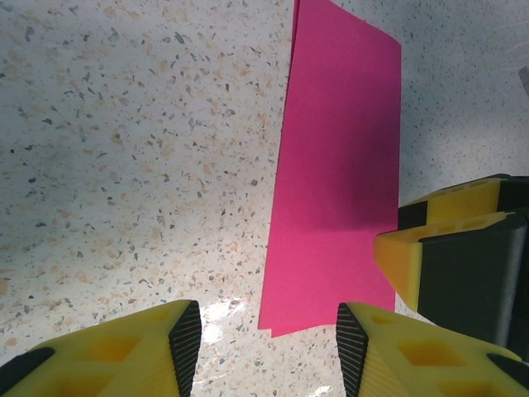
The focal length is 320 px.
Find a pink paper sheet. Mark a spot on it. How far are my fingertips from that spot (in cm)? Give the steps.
Where the fingertips would meet: at (268, 316), depth ≈ 9.3 cm
Pink paper sheet: at (336, 181), depth ≈ 20.3 cm
Ahead = object depth − fingertip depth = 20.3 − 9.3 = 11.0 cm
Right of the fingertips ≈ 4.4 cm
Down from the fingertips ≈ -4.5 cm
Distance = √(ahead² + right² + down²) = √(11.0² + 4.4² + (-4.5)²) = 12.7 cm
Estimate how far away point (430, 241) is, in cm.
14.0
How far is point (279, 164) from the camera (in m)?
0.176
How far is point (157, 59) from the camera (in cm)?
13.4
